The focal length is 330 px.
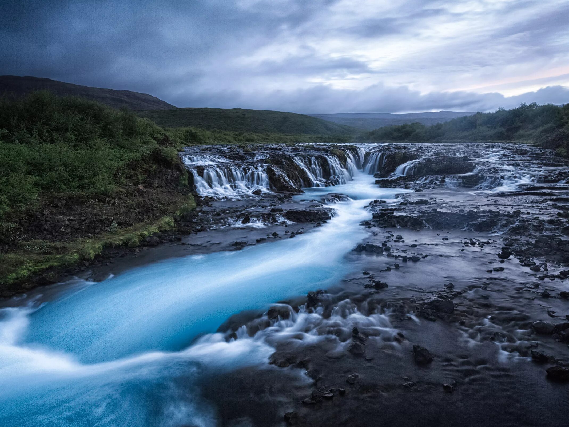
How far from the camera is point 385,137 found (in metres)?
61.4

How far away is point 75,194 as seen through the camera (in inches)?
488

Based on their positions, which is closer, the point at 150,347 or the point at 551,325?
the point at 551,325

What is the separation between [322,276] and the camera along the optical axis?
30.6 ft

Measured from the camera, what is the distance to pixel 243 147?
111ft

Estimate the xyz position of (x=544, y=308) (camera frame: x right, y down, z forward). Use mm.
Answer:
(5244, 1923, 6340)

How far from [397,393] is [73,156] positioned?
14.3m

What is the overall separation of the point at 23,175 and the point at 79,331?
7.03 metres

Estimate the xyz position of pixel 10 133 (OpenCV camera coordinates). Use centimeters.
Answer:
(-1189, -350, 1497)

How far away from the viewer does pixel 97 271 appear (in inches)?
386

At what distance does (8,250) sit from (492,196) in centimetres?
2029

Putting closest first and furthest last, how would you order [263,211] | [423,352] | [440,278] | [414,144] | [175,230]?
1. [423,352]
2. [440,278]
3. [175,230]
4. [263,211]
5. [414,144]

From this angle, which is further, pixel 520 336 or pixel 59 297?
pixel 59 297

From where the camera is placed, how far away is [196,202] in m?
17.7

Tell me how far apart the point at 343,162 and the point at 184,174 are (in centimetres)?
1472

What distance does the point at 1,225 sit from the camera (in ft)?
32.2

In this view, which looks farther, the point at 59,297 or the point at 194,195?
the point at 194,195

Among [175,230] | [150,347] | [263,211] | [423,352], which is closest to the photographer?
[423,352]

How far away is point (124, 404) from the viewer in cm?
518

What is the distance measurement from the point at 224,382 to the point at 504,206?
1468cm

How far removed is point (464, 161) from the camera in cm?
2454

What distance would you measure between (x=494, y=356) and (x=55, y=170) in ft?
48.7

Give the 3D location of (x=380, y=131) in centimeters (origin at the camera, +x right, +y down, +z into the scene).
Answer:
(1888, -1608, 6316)
